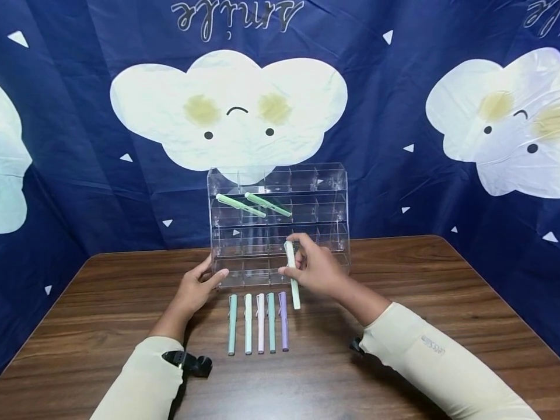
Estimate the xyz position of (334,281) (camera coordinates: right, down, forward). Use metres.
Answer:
(0.089, 0.128, 0.443)

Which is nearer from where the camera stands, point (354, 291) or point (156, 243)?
point (354, 291)

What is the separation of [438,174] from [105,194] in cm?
81.9

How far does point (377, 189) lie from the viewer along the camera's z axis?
0.713 metres

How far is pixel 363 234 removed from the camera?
2.652ft

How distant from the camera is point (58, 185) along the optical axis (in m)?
0.622

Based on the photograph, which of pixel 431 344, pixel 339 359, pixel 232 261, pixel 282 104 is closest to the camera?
pixel 431 344

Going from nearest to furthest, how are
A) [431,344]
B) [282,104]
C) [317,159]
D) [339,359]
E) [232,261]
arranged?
1. [431,344]
2. [339,359]
3. [282,104]
4. [317,159]
5. [232,261]

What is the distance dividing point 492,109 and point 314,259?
21.06 inches

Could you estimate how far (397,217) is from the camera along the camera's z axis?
774 mm

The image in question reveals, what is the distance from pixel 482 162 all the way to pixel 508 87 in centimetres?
17.8

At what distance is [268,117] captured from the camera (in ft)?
1.934

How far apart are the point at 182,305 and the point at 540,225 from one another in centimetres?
68.8

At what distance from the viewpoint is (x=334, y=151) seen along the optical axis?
0.632m

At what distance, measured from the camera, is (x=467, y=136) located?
64.6 centimetres

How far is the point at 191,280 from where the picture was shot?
565 mm

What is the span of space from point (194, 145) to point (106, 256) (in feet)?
1.479

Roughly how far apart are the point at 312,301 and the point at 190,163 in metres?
0.443

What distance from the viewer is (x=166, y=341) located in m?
0.459

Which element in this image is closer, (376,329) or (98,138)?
(376,329)

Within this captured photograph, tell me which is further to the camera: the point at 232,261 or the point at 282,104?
the point at 232,261

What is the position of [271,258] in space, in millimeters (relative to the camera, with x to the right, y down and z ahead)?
(-22, 138, 711)

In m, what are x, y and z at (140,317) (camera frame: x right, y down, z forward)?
(-0.299, 0.254, 0.591)
